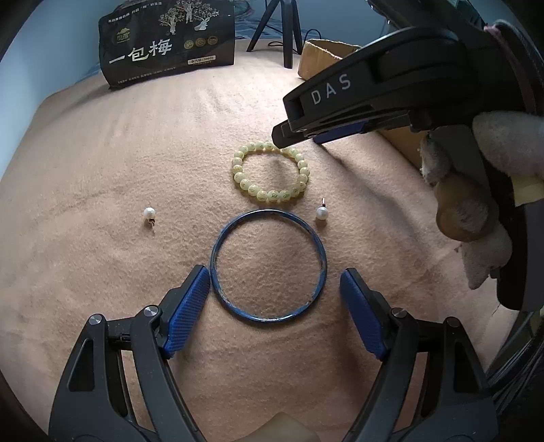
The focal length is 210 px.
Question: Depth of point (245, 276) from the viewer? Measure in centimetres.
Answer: 11.9

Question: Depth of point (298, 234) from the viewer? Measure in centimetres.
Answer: 13.6

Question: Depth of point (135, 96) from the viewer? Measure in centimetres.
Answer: 21.8

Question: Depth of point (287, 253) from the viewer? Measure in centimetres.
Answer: 12.8

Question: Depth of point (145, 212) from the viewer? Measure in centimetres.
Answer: 12.5

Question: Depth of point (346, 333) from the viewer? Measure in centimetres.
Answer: 10.5

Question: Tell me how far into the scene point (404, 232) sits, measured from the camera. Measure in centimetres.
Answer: 14.6

